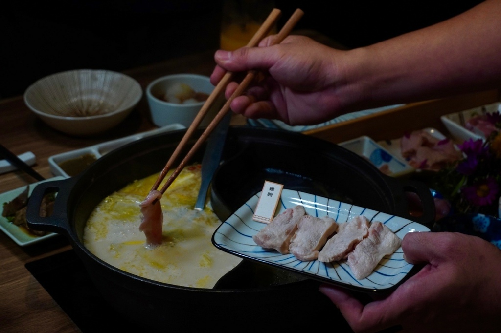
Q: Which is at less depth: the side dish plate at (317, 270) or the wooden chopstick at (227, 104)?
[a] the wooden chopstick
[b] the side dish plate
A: [b] the side dish plate
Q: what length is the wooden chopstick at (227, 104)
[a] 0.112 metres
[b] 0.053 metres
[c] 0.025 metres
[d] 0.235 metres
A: [d] 0.235 metres
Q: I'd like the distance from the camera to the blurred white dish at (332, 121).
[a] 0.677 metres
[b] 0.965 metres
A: [b] 0.965 metres
